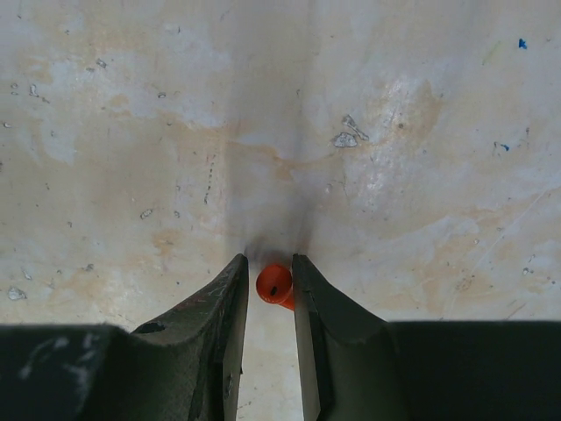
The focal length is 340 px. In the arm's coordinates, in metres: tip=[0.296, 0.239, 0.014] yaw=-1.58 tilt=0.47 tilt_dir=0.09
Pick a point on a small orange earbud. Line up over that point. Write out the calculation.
Small orange earbud: pixel (274, 283)
Spot straight below the gripper: (271, 259)
Gap right in the picture: about 0.002 m
Gap up in the picture: about -0.008 m
Picture right, in the arm's axes = (cos(yaw), sin(yaw)) = (cos(-1.58), sin(-1.58)) = (-0.009, -1.000)
Picture up, in the arm's axes = (-sin(yaw), cos(yaw)) = (1.000, -0.009)
Move = gap right * picture right + gap up * picture up = 0.002 * (-0.009, -1.000) + (-0.008) * (1.000, -0.009) = (-0.008, -0.002) m
New position = tip + move = (0.296, 0.239) + (-0.008, -0.002) = (0.288, 0.237) m
Length of the move = sqrt((-0.008)^2 + (-0.002)^2) = 0.008 m
Already lined up (within 0.02 m)? 0.008 < 0.02, so yes
